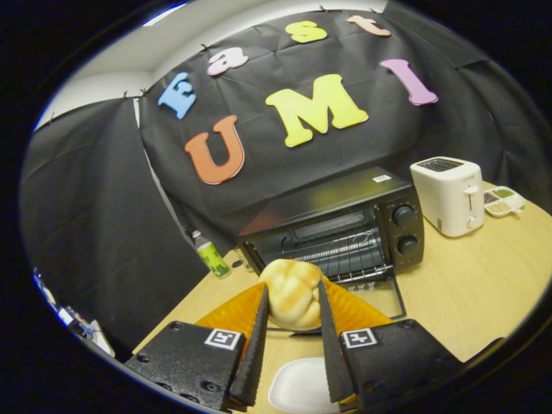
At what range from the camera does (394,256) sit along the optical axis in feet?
0.852

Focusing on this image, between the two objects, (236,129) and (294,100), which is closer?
(294,100)

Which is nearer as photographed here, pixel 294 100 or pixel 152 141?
pixel 294 100

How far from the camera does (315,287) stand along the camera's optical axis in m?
0.128

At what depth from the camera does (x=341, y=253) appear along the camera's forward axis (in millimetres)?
381

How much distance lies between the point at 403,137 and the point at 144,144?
1.337m

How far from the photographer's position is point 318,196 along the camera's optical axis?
1.246 ft

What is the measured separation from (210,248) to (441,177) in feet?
2.102

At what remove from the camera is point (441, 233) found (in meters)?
0.311

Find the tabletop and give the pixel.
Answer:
[474,276]

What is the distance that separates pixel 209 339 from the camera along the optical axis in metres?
0.055

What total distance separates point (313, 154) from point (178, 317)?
77.4 cm

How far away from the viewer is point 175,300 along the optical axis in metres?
0.743

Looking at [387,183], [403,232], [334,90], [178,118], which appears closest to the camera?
[403,232]

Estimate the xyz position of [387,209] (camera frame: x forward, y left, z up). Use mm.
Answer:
(244, -165, -2)

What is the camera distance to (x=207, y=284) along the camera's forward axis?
0.545 m

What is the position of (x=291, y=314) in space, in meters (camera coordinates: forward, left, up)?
(0.108, -0.009, -0.083)

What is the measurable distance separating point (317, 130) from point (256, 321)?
0.719 m
